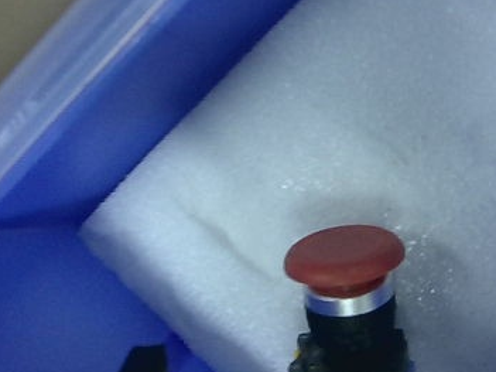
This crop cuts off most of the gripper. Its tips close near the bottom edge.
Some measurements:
Prompt: For a straight-on approach to the red-capped button, what lateral and vertical repositioning does the gripper need first? Report lengths in millimetres.
Response: Left by 4 mm, up by 18 mm.

Prompt: how far till the fingertips are even with the red-capped button
Report lengths in millimetres.
Response: Approx. 20 mm.

